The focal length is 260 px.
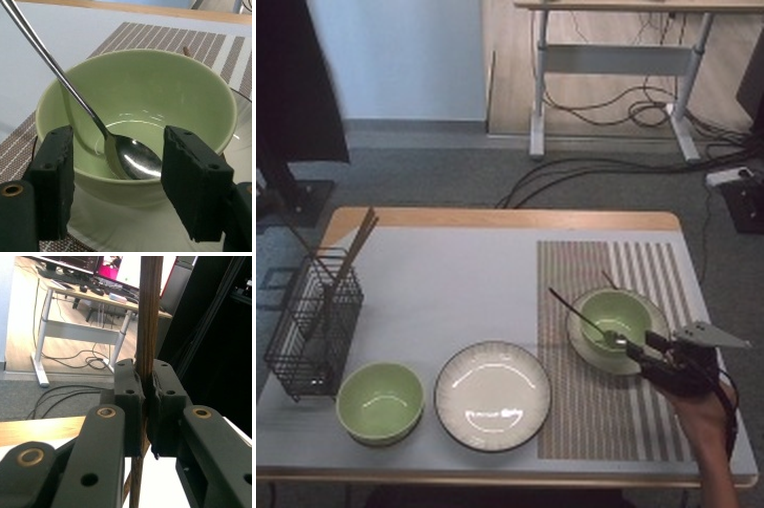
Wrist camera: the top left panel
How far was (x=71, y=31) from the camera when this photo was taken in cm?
39.9

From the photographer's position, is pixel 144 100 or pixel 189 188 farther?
pixel 144 100

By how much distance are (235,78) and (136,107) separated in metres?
0.137

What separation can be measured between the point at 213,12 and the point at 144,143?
0.334 m

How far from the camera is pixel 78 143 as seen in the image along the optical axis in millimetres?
203

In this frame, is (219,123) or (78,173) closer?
(78,173)

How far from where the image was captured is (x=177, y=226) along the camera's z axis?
0.564 feet

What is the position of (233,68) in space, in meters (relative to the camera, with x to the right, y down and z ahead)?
(0.121, -0.066, 0.309)

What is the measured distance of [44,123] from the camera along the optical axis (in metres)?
0.161

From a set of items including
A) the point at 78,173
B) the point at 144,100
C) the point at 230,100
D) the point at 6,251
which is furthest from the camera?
the point at 144,100

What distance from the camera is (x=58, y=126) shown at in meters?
0.183

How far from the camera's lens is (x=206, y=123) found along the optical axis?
0.600ft

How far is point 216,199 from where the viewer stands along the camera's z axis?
7.4 centimetres

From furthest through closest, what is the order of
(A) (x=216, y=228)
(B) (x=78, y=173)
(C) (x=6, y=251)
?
(B) (x=78, y=173)
(A) (x=216, y=228)
(C) (x=6, y=251)

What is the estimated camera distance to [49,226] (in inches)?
2.87

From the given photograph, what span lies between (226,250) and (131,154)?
4.13 inches

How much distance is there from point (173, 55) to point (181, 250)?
0.132m

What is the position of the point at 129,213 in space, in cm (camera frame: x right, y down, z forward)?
(0.2, 6.1, 17.9)

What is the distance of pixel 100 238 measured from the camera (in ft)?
0.517

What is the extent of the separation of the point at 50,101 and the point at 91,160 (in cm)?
5.9

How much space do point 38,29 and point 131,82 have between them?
0.920ft

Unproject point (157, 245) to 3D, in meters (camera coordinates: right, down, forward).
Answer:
(0.019, 0.072, 0.156)

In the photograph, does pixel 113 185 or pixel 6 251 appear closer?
pixel 6 251
